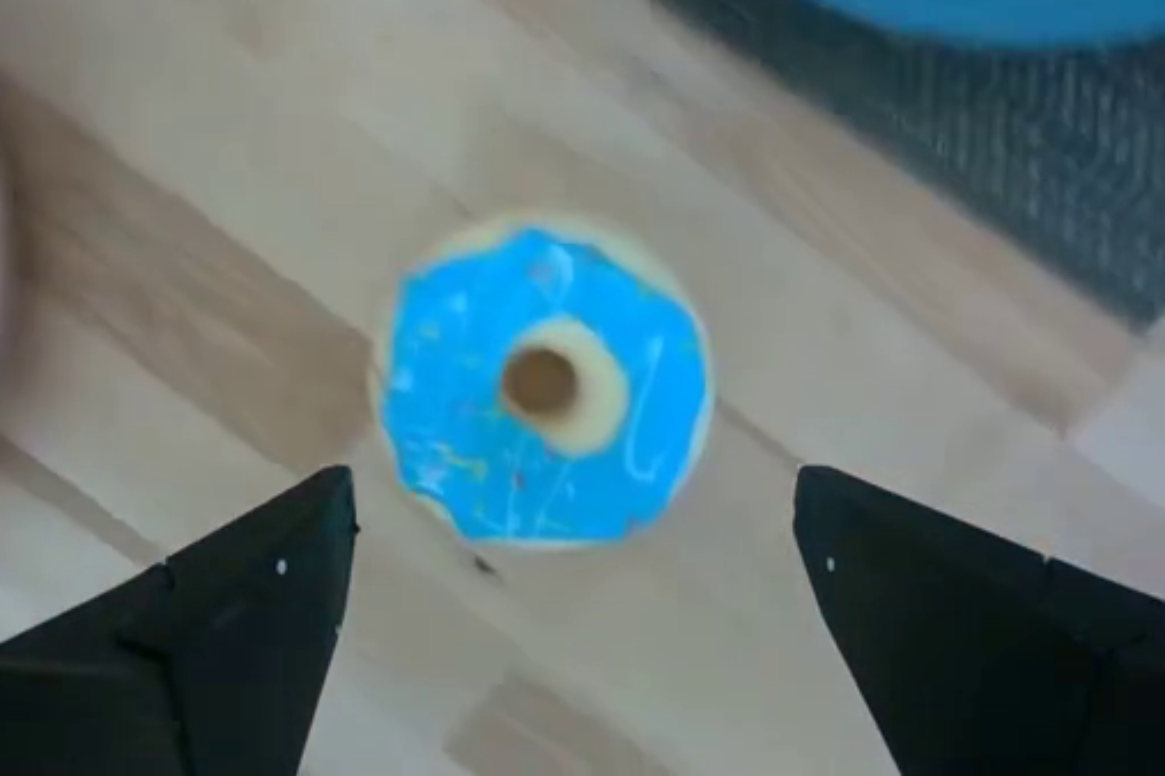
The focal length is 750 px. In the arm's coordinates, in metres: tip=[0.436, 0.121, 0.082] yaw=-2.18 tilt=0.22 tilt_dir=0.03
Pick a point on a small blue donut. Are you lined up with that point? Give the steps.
Small blue donut: at (527, 497)
Where the gripper would land: (589, 396)
Offset right in the picture: about -0.014 m
Offset up in the picture: about -0.023 m
Picture right, in the arm's axes = (cos(yaw), sin(yaw)) = (cos(-2.18), sin(-2.18)) = (-0.572, -0.820)
Picture up, in the arm's axes = (-sin(yaw), cos(yaw)) = (0.820, -0.572)
Move = offset right * picture right + offset up * picture up = -0.014 * (-0.572, -0.820) + (-0.023) * (0.820, -0.572) = (-0.011, 0.025) m
Goal = tip + move = (0.436, 0.121) + (-0.011, 0.025) = (0.425, 0.146) m
Distance to move = sqrt((-0.011)^2 + 0.025^2) = 0.027 m
Lined up (within 0.02 m)? 0.027 >= 0.02, so no
